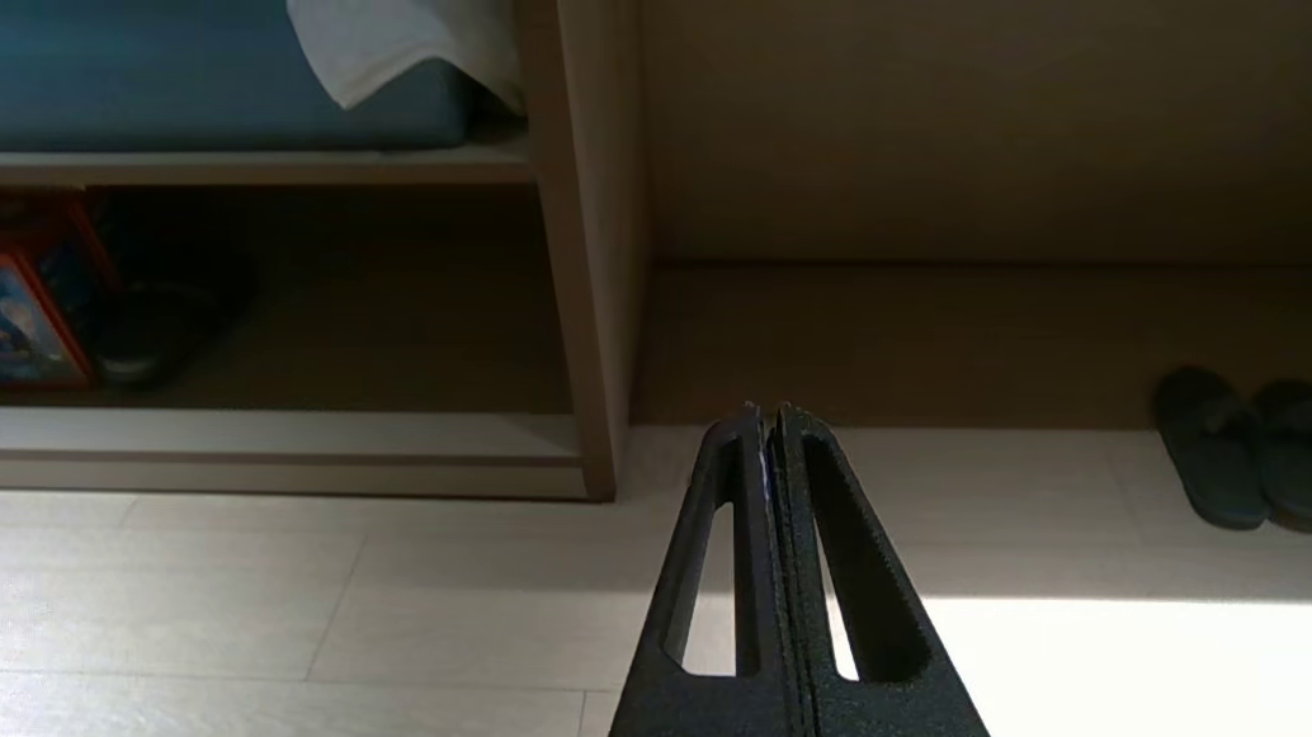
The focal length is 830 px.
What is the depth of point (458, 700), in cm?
82.6
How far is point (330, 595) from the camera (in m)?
0.917
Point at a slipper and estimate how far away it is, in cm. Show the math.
Position in the image: (1207, 423)
Edge pixels: (1175, 467), (1259, 430)
Apparent size = sqrt((1259 - 1175)^2 + (467 - 430)^2) = 92 px
Actual size: about 11.8 cm
Distance from the camera = focal length * actual size / apparent size = 830 * 11.8 / 92 = 106.5 cm
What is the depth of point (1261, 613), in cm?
87.2
